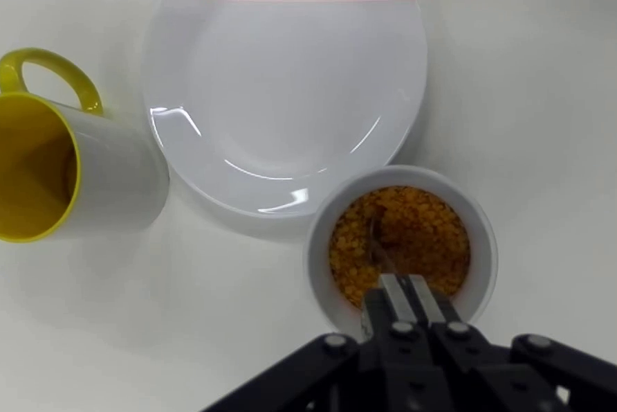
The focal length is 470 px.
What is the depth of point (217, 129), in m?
0.325
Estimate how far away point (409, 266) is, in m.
0.216
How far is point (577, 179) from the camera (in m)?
0.289
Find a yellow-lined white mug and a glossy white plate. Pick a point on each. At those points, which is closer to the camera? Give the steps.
Yellow-lined white mug: pixel (122, 172), depth: about 28.6 cm
Glossy white plate: pixel (289, 91), depth: about 31.8 cm
Compare the depths: 28.6 < 31.8
Closer to the camera: yellow-lined white mug
